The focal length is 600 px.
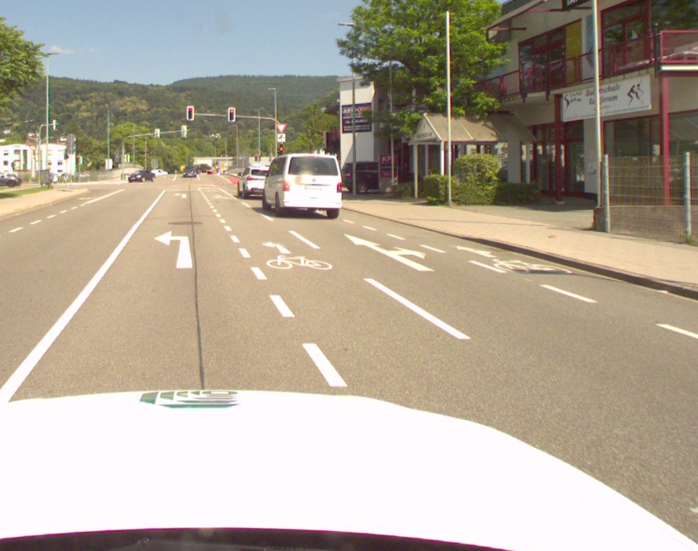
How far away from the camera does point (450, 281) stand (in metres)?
8.78

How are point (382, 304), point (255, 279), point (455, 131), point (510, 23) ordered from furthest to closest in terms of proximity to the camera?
point (510, 23) → point (455, 131) → point (255, 279) → point (382, 304)

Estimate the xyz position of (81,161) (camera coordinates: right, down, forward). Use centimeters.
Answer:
(-2982, -1209, 6208)

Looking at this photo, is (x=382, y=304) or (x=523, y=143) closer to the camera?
(x=382, y=304)

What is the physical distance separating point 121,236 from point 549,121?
2070 cm

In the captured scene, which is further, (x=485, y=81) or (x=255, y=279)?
(x=485, y=81)

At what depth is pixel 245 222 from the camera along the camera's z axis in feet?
51.9

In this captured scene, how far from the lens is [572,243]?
1314cm

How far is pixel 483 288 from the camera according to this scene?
849 cm

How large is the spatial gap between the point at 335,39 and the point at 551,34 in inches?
384

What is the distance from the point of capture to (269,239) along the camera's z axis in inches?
489

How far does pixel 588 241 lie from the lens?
43.8 feet

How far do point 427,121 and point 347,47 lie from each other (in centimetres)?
538

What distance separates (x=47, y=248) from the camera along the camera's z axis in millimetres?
10338

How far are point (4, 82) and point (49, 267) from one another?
17732 mm

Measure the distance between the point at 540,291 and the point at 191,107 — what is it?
3859cm

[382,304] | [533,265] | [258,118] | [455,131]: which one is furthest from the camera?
[258,118]

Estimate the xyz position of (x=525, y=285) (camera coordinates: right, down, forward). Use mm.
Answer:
(2131, 59, 8849)

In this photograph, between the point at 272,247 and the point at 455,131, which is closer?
the point at 272,247

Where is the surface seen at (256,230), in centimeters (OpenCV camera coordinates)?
(-218, -101, 1408)

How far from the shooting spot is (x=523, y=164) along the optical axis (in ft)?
96.9

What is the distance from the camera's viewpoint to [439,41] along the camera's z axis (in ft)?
81.5

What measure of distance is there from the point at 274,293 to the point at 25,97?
69.9 feet
